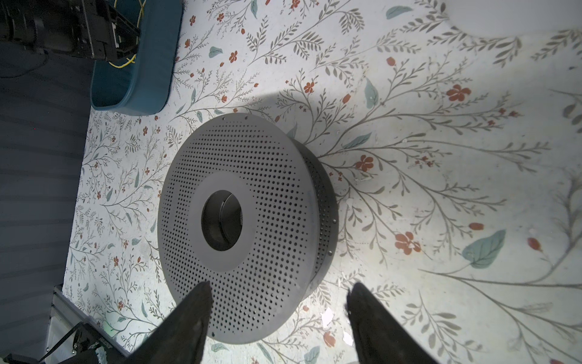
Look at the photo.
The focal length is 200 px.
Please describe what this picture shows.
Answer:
A grey spool with perforated sides rests on a white surface with a floral pattern, with a blue container at the upper left and two dark, blurry gripper fingers at the bottom edge.
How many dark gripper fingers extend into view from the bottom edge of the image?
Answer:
Two fingers.
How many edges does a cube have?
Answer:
Twelve edges.
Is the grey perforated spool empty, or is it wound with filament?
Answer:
The spool appears to be empty.
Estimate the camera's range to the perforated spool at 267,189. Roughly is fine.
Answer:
17cm
